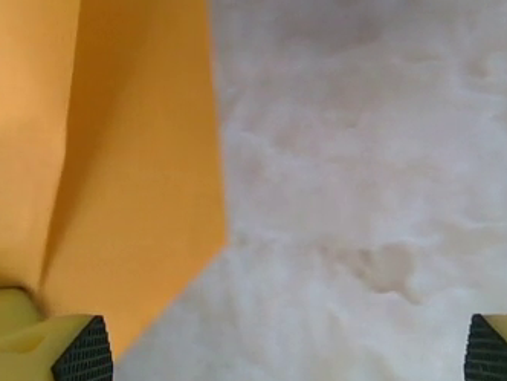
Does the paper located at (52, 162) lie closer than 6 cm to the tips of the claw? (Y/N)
N

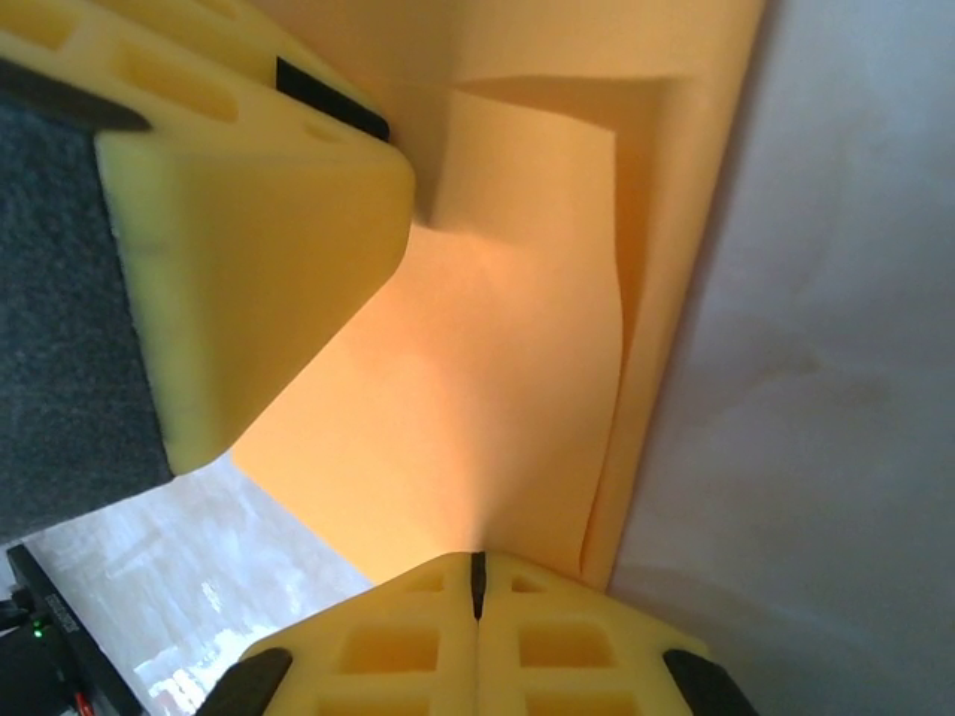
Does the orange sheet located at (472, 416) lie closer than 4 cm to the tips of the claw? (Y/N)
Y

